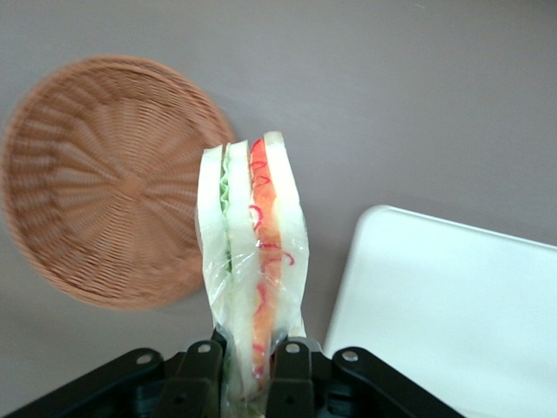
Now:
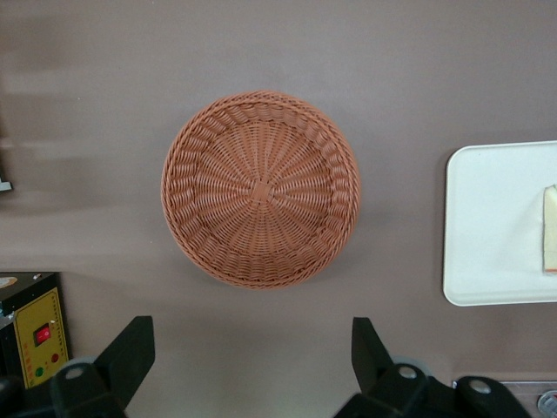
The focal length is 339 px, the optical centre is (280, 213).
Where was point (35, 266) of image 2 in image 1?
out of view
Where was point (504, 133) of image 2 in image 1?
[434, 205]
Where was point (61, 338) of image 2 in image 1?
out of view
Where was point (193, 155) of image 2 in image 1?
[61, 116]
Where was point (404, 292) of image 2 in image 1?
hidden
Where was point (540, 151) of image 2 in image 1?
[468, 238]
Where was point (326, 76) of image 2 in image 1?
[248, 76]
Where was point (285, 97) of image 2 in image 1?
[178, 79]
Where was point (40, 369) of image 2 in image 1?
out of view
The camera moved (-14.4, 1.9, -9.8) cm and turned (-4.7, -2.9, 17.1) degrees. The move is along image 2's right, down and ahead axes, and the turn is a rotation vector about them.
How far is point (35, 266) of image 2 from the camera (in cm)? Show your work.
Same point in image 1: out of view, so can't triangulate
Depth by eye ~ 58.9 cm
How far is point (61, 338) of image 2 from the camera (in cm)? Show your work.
Same point in image 1: out of view, so can't triangulate
Depth by eye ~ 58.6 cm
